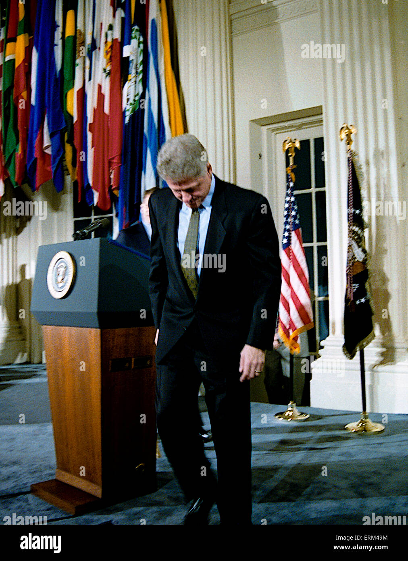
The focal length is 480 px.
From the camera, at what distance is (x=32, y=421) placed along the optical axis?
147 inches

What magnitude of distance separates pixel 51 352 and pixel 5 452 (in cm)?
115

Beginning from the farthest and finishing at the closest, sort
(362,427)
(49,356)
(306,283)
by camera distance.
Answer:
(306,283)
(362,427)
(49,356)

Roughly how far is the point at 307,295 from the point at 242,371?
2310 millimetres

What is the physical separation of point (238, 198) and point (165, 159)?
292 mm

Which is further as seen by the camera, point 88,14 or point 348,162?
point 88,14

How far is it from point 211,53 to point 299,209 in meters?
1.85

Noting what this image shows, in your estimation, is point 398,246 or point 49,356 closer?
point 49,356

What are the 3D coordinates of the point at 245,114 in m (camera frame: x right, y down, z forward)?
(0.42, -1.70, 4.96)

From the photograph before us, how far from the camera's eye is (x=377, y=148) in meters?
3.98

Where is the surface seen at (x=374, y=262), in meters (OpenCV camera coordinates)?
(1.40, -0.14, 3.95)

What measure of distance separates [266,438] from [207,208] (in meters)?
1.98

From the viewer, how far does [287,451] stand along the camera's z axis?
9.34 ft

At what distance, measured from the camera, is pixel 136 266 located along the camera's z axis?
6.95 feet

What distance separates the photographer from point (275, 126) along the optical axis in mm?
4965

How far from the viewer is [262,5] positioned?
15.9ft

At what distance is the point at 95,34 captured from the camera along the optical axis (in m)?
5.69

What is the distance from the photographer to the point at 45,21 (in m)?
6.00

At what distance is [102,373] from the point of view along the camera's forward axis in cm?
196

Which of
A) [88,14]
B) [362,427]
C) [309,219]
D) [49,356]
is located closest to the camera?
[49,356]

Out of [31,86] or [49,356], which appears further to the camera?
[31,86]

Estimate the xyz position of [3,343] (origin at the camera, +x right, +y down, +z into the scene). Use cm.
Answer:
(-284, 89, 686)

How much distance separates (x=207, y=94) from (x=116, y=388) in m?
3.78
